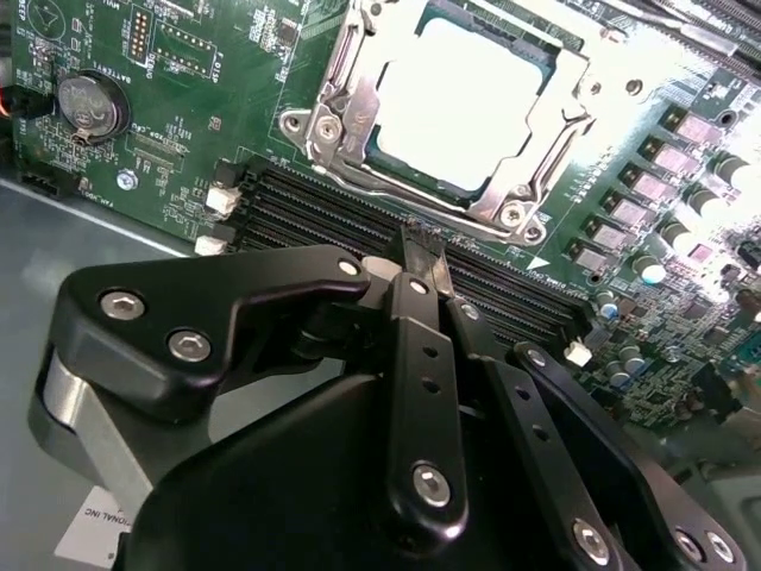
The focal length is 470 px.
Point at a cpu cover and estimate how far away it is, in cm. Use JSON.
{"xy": [404, 186], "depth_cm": 16.2}
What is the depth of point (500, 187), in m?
0.158
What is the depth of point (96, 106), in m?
0.158
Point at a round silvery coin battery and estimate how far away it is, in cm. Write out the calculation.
Location: (89, 106)
Edges: (65, 118), (122, 90)
Span in pixels = sqrt((122 - 65)^2 + (118 - 90)^2) = 64 px
Actual span: about 2.3 cm
Distance = focal length * actual span / span in pixels = 470 * 2.3 / 64 = 16.9 cm
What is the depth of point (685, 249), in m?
0.162
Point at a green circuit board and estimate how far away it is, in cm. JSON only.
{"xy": [180, 61], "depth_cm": 15.3}
